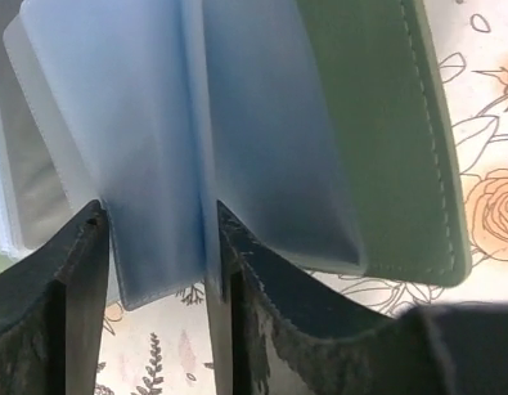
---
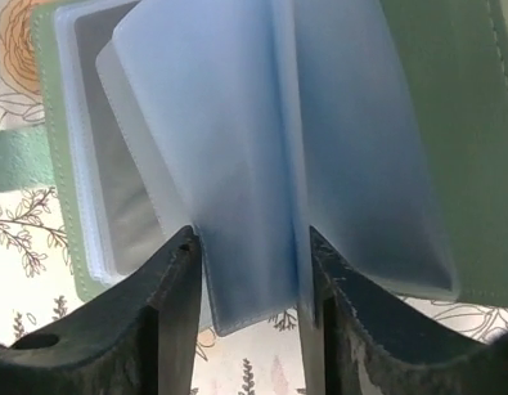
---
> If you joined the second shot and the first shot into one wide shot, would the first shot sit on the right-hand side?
yes
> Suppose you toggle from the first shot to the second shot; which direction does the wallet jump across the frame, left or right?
right
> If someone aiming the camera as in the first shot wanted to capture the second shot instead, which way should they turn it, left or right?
left
